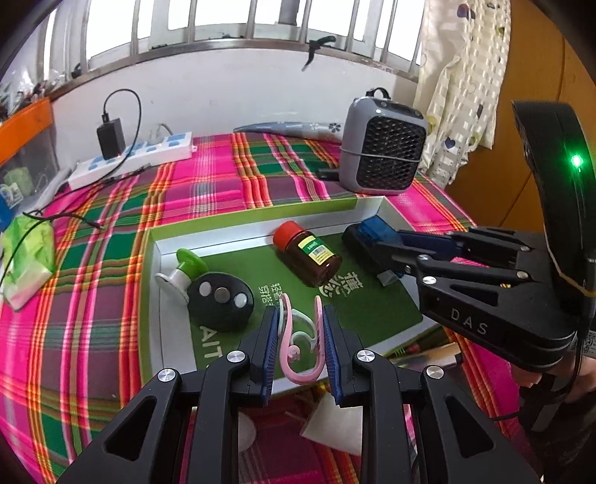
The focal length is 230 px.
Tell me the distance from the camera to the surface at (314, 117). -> 22.3 inches
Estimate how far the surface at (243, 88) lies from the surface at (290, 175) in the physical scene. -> 13.8 inches
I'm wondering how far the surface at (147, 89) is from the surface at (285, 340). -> 23.1 inches
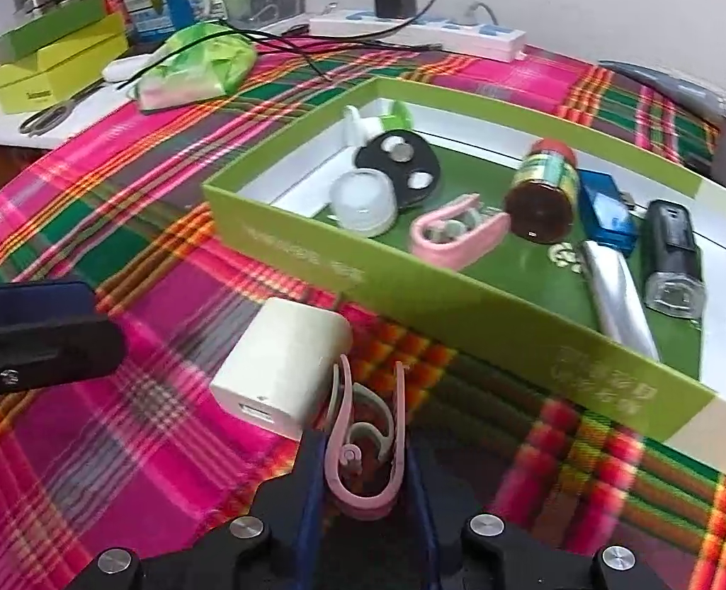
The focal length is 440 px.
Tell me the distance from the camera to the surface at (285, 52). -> 17.1 inches
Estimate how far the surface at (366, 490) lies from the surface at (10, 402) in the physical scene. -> 6.4 inches
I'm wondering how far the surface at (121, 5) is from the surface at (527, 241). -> 29.2 inches
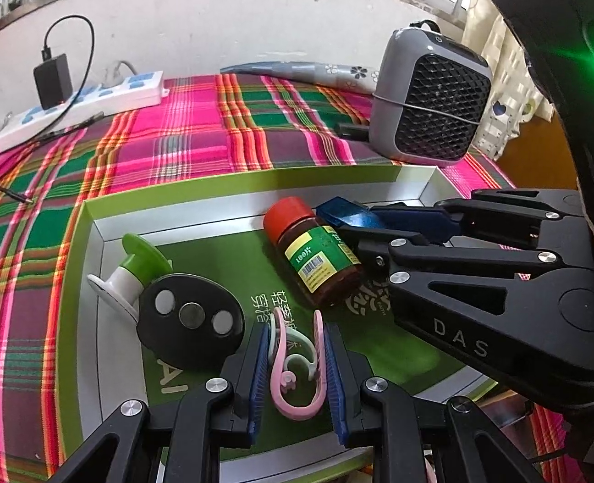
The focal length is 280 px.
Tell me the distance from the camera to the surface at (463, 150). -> 9.4 inches
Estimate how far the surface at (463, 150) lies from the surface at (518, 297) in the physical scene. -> 9.3 inches
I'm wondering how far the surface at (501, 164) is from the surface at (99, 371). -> 45.3 inches
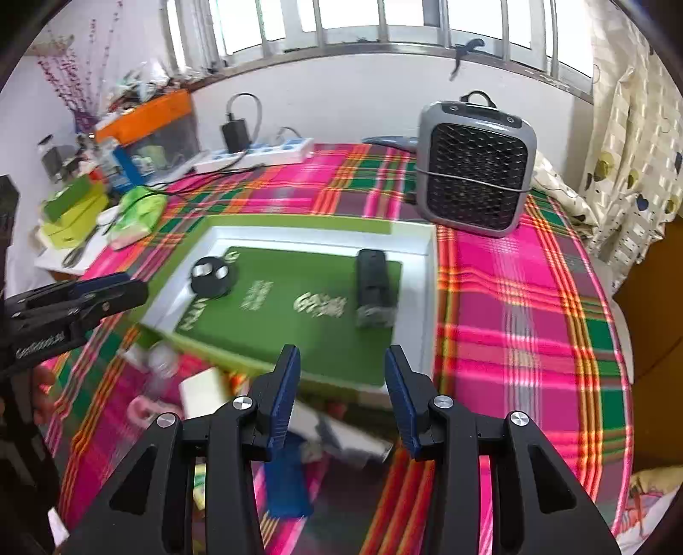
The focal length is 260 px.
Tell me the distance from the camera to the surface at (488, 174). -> 7.6 inches
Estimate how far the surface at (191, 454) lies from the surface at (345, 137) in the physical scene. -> 25.6 inches
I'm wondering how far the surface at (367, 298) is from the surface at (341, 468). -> 4.5 inches
